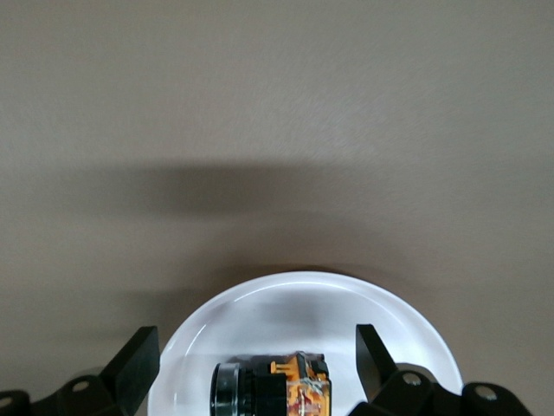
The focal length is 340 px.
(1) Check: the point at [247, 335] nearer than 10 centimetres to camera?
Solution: no
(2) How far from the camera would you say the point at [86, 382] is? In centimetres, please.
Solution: From where the picture was taken, the point at [86, 382] is about 10.5 centimetres away.
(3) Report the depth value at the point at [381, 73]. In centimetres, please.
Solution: The point at [381, 73] has a depth from the camera of 18.3 centimetres.
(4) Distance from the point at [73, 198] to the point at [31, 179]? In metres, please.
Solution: The direct distance between the point at [31, 179] and the point at [73, 198] works out to 0.026 metres.
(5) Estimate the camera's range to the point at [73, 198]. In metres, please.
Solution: Measured from the camera, the point at [73, 198] is 0.196 metres away.
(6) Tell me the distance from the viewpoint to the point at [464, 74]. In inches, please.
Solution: Seen from the camera, the point at [464, 74] lies at a depth of 7.2 inches.
